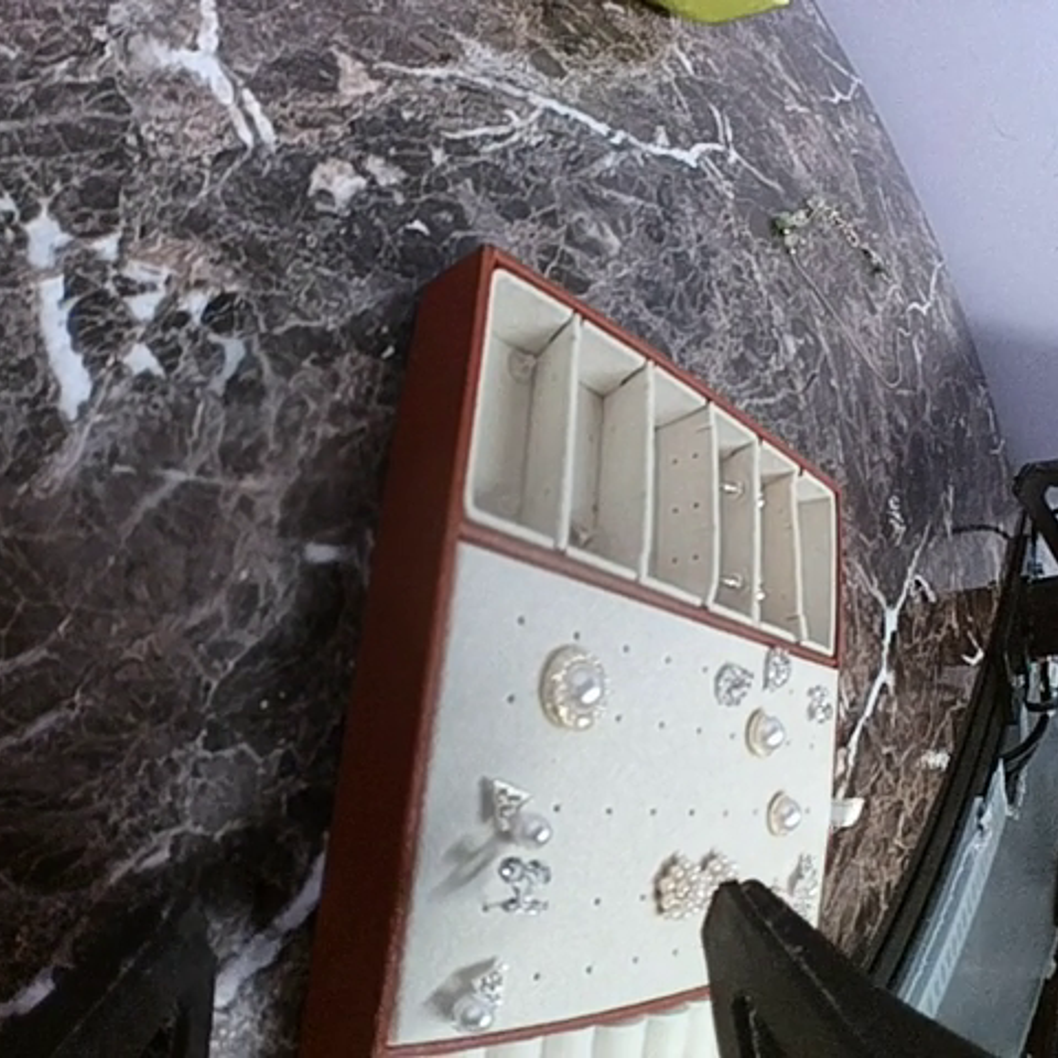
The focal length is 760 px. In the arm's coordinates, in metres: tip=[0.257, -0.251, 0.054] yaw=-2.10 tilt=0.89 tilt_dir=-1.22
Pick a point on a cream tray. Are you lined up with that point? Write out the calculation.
Cream tray: pixel (591, 732)
Going straight down, the gripper lands at: (365, 896)
Gap right in the picture ≈ 0.048 m
Gap up in the picture ≈ 0.026 m
Picture right, in the arm's axes = (cos(yaw), sin(yaw)) = (cos(-2.10), sin(-2.10)) = (-0.505, -0.863)
Picture up, in the arm's axes = (-sin(yaw), cos(yaw)) = (0.863, -0.505)
Move = gap right × picture right + gap up × picture up = 0.048 × (-0.505, -0.863) + 0.026 × (0.863, -0.505) = (-0.002, -0.055) m
Goal = tip + move = (0.257, -0.251) + (-0.002, -0.055) = (0.255, -0.306) m
Distance to move = √((-0.002)² + (-0.055)²) = 0.055 m
Lined up (within 0.02 m)? 0.055 ≥ 0.02, so no
